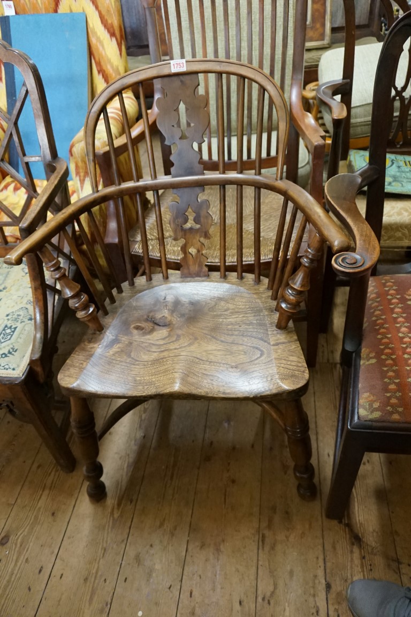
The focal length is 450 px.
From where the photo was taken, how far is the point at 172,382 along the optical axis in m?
0.95

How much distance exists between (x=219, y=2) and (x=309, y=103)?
1.20m

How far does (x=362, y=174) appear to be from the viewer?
38.6 inches

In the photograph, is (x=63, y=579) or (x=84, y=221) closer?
(x=63, y=579)

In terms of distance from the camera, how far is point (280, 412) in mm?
1102

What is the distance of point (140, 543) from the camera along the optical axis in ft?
3.81

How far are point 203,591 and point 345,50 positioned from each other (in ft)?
5.09

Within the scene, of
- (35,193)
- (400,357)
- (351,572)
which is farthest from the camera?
(35,193)

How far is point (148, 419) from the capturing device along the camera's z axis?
146cm

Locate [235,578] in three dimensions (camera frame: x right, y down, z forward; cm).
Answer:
(7, 65, 108)

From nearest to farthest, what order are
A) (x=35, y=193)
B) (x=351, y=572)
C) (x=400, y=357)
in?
(x=400, y=357), (x=351, y=572), (x=35, y=193)

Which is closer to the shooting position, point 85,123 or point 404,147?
point 85,123

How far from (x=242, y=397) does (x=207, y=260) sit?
1.53ft

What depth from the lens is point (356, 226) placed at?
2.58 feet

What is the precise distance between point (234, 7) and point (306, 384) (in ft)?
4.73

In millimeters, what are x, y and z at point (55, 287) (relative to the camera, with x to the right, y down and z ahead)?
(-416, -59, 1242)

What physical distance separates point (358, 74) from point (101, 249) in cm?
149

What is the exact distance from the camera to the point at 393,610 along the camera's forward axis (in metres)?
0.92

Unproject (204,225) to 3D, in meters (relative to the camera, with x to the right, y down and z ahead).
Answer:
(0.00, -0.21, 1.14)

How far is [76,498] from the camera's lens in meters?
1.27

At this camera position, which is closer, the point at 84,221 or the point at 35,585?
the point at 35,585

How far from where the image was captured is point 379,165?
3.33ft

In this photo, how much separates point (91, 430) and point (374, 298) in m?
0.75
